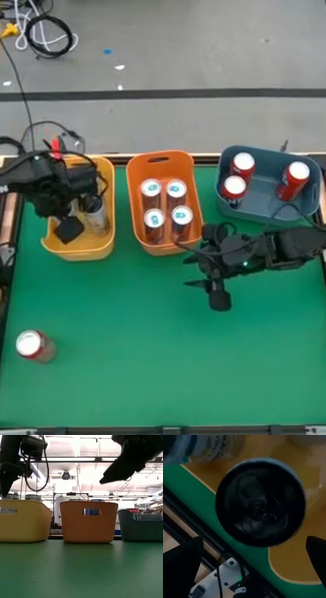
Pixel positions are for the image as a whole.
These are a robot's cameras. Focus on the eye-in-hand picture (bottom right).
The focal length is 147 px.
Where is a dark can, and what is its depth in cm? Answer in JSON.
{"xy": [261, 502], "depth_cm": 8.9}
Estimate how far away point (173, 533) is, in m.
0.30
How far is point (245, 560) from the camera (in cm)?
28.9
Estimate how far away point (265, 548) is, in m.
0.27
